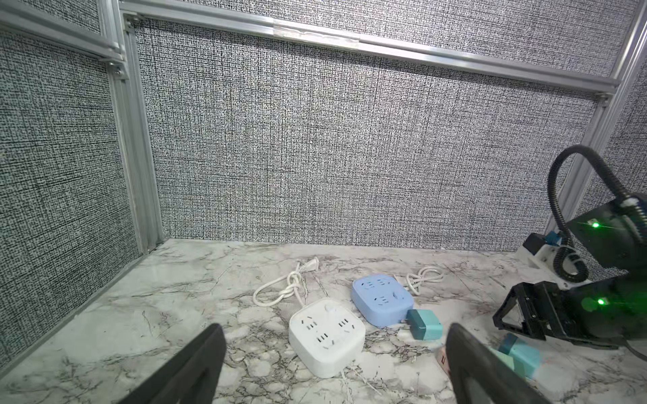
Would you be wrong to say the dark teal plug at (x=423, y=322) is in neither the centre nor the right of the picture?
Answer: Yes
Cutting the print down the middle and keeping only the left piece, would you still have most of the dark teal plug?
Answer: No
